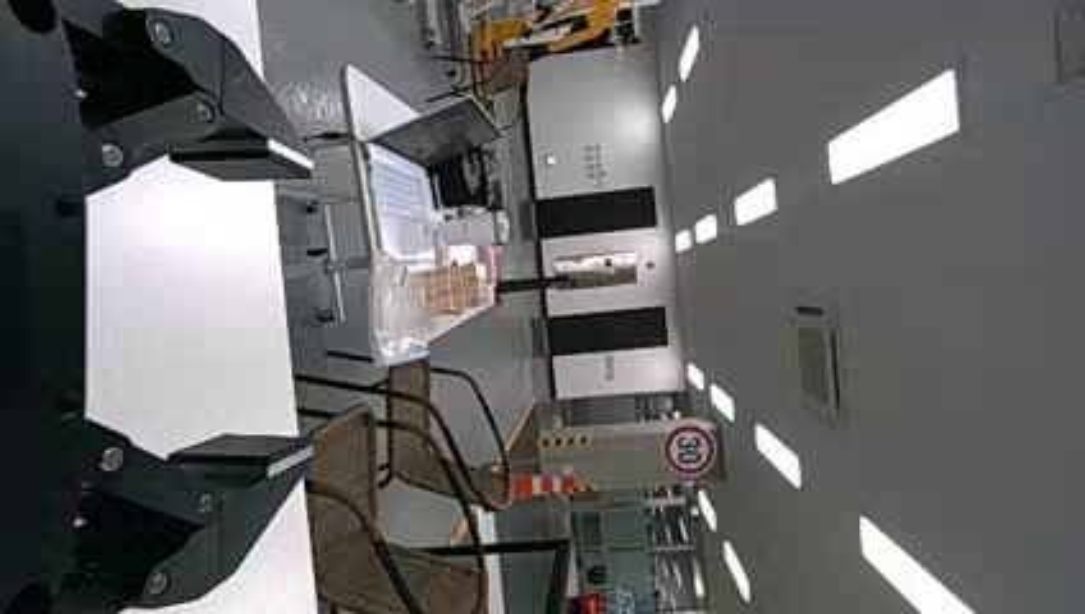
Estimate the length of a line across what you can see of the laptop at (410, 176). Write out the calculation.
Real size ≈ 32.8 cm
Edge pixels: (371, 248), (451, 103)
Size in pixels = √((451 - 371)² + (248 - 103)²) = 166 px
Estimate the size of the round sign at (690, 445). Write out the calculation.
Real size ≈ 44.5 cm
Edge pixels: (690, 425), (690, 477)
Size in pixels = 477 - 425 = 52 px
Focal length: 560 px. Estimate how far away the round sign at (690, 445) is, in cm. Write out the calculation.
Depth = focal length · real size / size in pixels = 560 · 44.5 / 52 = 479.2 cm
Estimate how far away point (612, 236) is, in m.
9.31
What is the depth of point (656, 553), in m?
10.74
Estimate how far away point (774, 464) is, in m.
5.46
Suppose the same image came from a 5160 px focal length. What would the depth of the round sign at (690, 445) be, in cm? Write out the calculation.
Depth = focal length · real size / size in pixels = 5160 · 44.5 / 52 = 4415.8 cm
